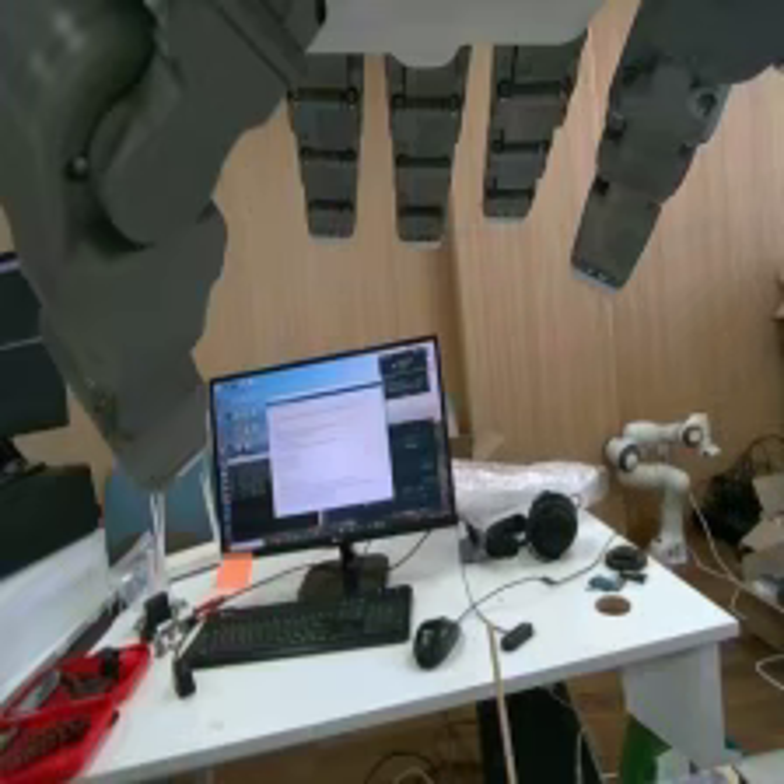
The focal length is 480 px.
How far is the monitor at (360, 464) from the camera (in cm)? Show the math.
Actual size: about 53.6 cm
Edge pixels: (214, 481), (450, 455)
Size in the image = sqrt((450 - 214)^2 + (481 - 455)^2) = 237 px
Distance = focal length * actual size / size in the image = 480 * 53.6 / 237 = 108.6 cm
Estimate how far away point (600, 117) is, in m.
2.616
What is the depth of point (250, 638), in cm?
90.9
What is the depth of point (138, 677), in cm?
85.4
